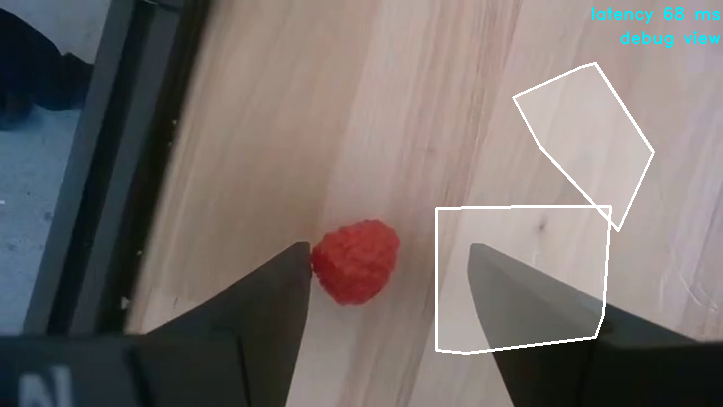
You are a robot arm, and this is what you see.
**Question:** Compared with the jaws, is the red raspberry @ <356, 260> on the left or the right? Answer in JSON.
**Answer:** {"answer": "left"}

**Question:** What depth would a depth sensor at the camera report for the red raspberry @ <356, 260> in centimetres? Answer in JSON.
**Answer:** {"answer_cm": 10.8}

